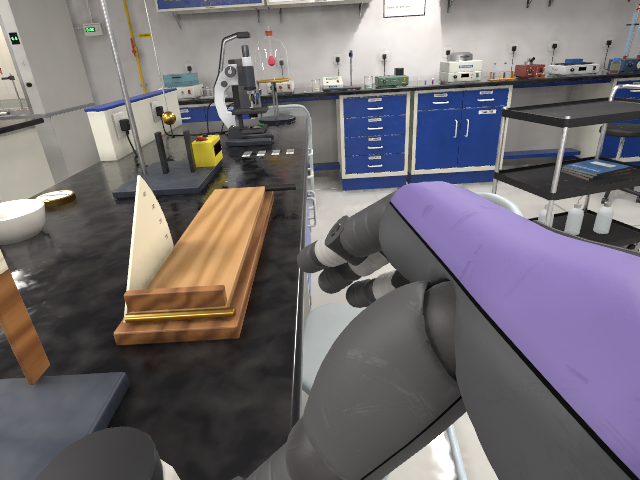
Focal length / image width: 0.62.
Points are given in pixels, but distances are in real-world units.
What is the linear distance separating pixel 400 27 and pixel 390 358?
4.221 metres

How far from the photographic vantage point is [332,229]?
0.570 ft

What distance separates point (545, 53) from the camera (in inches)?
151.72

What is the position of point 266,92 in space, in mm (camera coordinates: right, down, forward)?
(-481, -1326, 3648)

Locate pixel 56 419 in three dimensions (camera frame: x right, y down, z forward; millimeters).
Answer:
(-240, 164, 370)

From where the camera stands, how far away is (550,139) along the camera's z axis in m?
4.199

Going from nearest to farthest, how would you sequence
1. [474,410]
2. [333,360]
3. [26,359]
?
1. [474,410]
2. [333,360]
3. [26,359]

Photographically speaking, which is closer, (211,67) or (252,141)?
(252,141)

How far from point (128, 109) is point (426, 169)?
9.978 ft

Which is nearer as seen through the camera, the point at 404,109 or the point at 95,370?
the point at 95,370

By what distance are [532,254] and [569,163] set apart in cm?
287.6

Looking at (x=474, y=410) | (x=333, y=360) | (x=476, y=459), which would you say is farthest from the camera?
(x=476, y=459)

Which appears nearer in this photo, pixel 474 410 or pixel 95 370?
pixel 474 410

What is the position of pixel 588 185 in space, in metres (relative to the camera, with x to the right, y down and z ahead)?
(1.395, -0.283, 2.108)

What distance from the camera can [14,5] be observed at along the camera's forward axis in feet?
9.682

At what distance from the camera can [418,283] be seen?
0.290 feet

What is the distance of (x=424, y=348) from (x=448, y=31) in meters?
4.327

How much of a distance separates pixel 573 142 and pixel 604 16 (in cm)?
113.3

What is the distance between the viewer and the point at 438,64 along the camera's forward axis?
3.875 metres

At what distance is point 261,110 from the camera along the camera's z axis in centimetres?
148.2

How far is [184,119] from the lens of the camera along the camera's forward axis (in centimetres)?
347.5

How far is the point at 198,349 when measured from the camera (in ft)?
1.570

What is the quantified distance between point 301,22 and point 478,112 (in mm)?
1784
